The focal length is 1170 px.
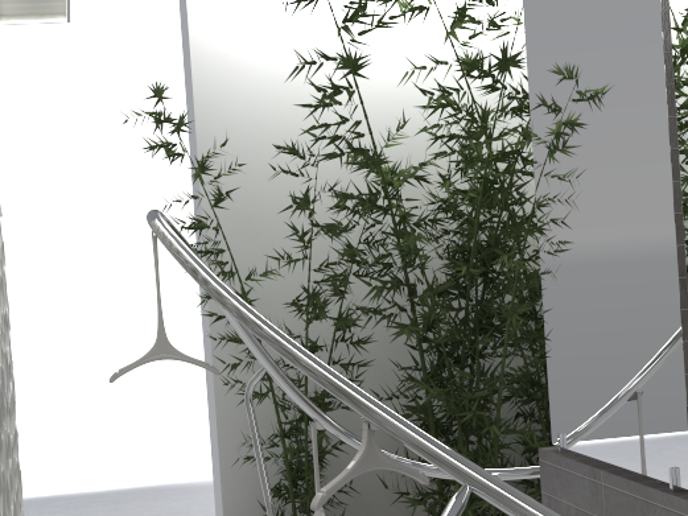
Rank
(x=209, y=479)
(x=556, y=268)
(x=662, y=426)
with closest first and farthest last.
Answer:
(x=662, y=426), (x=556, y=268), (x=209, y=479)

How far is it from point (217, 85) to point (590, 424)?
3946 millimetres

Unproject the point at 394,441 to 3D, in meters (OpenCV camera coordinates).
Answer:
(0.33, 1.22, 7.81)

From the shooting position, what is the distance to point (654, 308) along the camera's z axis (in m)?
3.99

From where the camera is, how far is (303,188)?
771 centimetres

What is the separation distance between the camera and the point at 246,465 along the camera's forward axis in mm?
7581

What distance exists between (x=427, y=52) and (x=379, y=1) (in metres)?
0.46

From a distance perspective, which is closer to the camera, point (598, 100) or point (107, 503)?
point (598, 100)

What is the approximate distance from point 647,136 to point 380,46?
4080 millimetres

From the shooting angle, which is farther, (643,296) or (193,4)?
(193,4)

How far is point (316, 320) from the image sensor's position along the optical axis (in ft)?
23.4

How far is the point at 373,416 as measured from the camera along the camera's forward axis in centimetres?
307

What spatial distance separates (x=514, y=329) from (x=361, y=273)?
1.30 meters

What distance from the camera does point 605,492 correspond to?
4.34 m

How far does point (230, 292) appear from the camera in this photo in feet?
11.8

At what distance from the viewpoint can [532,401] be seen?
290 inches

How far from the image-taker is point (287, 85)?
7697 millimetres

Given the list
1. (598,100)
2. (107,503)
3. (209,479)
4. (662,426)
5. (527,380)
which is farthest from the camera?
(209,479)

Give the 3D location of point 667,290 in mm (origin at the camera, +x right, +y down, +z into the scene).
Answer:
(1045, 109, 3900)

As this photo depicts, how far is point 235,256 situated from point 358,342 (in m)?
1.10

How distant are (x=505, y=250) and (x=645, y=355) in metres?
3.56

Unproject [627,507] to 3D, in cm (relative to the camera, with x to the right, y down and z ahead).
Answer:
(99, 88, 417)

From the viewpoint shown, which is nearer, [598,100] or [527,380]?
[598,100]
